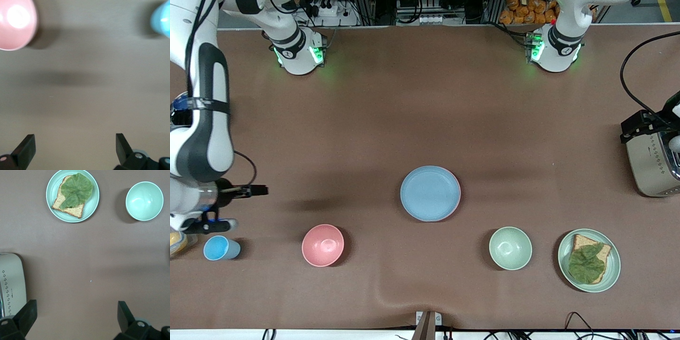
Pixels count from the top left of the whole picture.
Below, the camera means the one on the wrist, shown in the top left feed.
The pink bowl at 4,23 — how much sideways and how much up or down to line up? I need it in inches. left: 6.9 inches / up: 7.3 inches
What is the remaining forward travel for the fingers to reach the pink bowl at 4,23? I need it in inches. 7.0 inches
